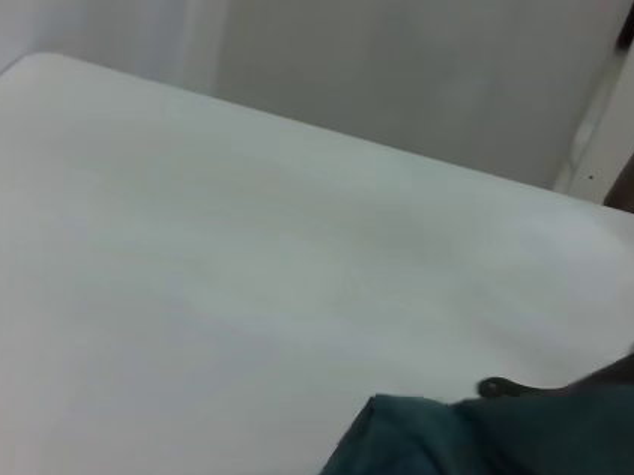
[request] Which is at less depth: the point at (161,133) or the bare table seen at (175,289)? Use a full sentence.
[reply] Measured from the camera, the closer of the point at (161,133) and the bare table seen at (175,289) is the bare table seen at (175,289).
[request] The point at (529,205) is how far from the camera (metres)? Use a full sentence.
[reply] Along the camera's viewing axis, the point at (529,205) is 0.77 meters out.
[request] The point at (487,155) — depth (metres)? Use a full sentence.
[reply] The distance between the lens and the point at (487,155) is 1.72 meters.
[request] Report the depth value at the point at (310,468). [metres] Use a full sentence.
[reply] From the lens, the point at (310,468) is about 0.46 meters away.
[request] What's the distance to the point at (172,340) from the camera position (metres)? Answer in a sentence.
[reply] The camera's distance to the point at (172,340) comes out to 0.51 meters.
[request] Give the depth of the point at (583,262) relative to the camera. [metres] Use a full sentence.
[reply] The estimated depth of the point at (583,262) from the camera is 0.71 meters.
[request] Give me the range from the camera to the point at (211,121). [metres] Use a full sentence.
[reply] The point at (211,121) has a depth from the camera of 0.74 meters.
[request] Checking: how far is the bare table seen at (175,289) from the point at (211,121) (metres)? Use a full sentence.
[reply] A string stretched from the bare table seen at (175,289) to the point at (211,121) would measure 0.23 meters.
